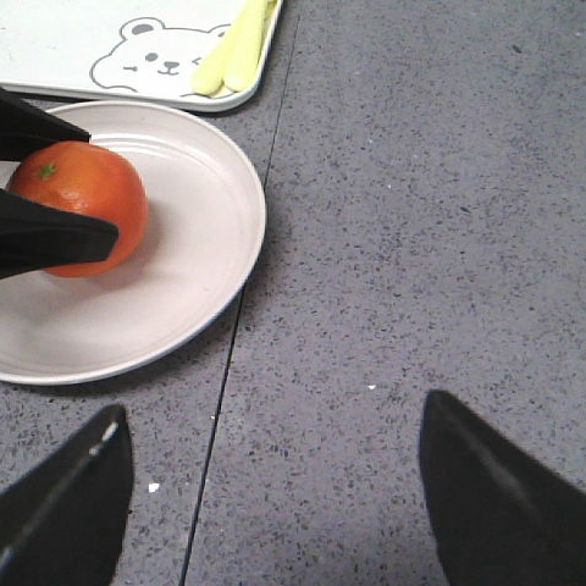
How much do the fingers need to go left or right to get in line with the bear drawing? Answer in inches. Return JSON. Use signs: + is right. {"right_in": -3.7}
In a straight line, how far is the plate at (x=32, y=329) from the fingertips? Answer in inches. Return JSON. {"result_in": 9.5}
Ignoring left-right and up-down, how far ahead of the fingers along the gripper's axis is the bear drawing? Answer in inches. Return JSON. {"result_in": 15.1}
